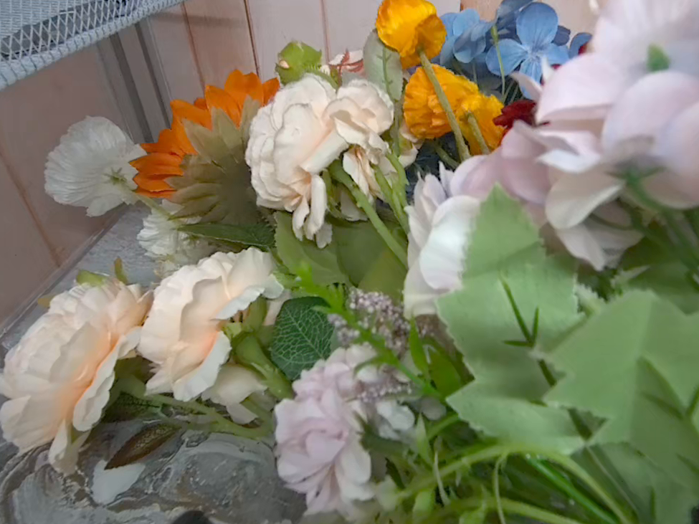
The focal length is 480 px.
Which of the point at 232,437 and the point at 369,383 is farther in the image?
the point at 232,437

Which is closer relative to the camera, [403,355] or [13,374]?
[403,355]

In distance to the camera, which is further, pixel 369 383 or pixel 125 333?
pixel 125 333

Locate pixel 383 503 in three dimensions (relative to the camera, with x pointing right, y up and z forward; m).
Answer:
(0.010, -0.058, 0.126)

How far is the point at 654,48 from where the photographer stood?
7.8cm

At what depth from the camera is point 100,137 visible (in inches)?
13.49

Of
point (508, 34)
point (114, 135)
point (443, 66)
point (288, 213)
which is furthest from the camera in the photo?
point (114, 135)

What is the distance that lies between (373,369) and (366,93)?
13.6 centimetres

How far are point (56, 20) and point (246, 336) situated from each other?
18.6cm

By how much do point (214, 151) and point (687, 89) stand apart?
0.236 meters

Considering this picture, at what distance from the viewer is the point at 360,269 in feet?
0.768

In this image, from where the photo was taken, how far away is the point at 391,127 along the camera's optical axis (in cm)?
23.4

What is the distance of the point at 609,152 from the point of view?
78 millimetres

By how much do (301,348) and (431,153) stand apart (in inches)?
5.22

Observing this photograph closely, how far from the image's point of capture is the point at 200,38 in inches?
18.56

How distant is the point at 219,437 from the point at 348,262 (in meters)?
0.096

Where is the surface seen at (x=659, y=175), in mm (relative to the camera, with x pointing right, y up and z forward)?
(53, 14, 73)

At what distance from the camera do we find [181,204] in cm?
28.6

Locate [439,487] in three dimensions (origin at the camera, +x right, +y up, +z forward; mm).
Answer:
(23, -53, 120)

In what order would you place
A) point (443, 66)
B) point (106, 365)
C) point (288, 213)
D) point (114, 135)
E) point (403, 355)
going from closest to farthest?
point (403, 355) → point (106, 365) → point (288, 213) → point (443, 66) → point (114, 135)

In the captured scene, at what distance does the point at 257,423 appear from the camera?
9.51 inches

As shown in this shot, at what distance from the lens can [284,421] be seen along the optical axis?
133 mm
